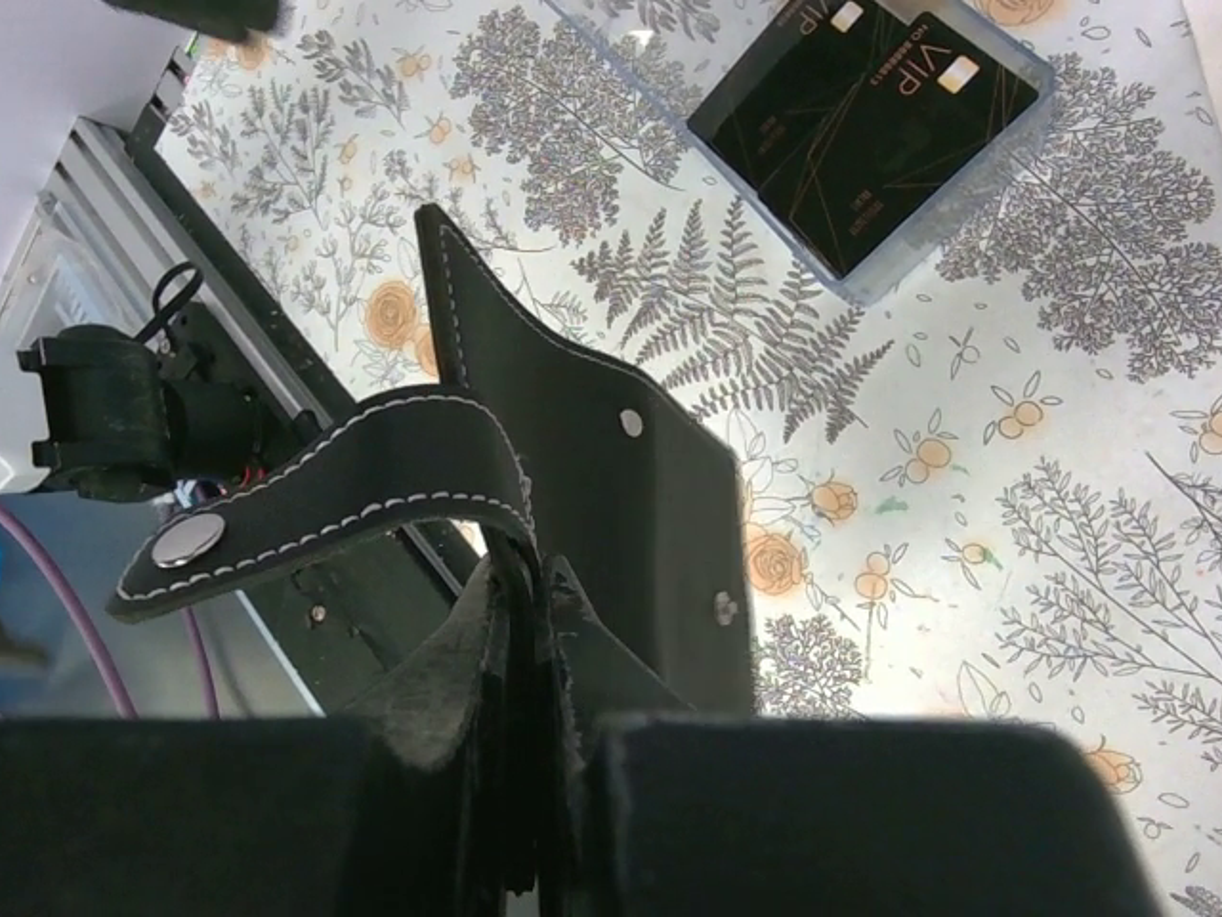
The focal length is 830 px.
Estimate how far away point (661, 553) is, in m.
0.197
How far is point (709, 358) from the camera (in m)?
0.385
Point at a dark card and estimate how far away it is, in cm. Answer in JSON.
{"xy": [940, 96], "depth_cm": 32.1}
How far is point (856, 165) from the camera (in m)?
0.326
